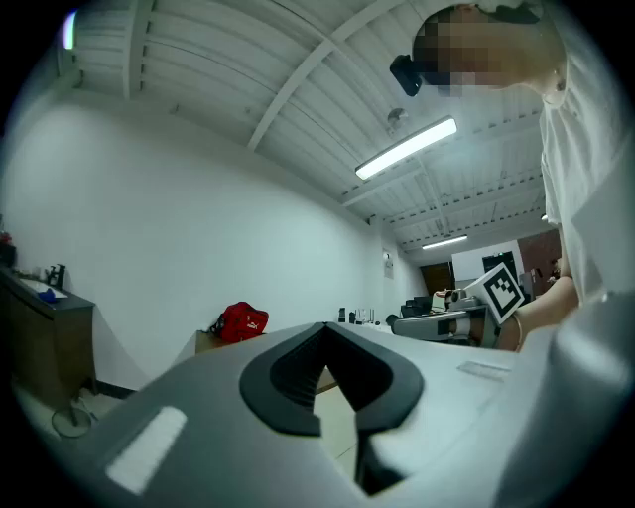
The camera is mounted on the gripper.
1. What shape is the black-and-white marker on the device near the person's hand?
The marker is square.
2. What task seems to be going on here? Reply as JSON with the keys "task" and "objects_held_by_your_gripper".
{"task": "a person appears to be operating or demonstrating with marker-tagged gripper equipment; the exact task is unclear", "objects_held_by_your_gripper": []}
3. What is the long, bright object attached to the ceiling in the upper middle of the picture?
It is a ceiling light fixture that is switched on.
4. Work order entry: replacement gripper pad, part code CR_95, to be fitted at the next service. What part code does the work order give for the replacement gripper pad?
The part code given is CR_95.
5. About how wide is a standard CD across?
About 12 centimetres.
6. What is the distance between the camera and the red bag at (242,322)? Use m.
0.968 meters.
